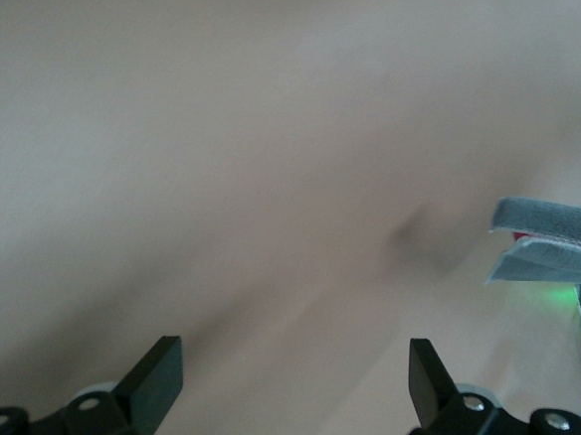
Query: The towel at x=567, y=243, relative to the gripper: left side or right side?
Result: Confirmed: right.
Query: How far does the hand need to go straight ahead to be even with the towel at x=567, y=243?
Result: Approx. 18.8 cm.
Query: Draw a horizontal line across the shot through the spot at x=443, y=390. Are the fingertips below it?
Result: No.
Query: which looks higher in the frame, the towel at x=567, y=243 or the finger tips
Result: The towel at x=567, y=243 is higher in the frame.
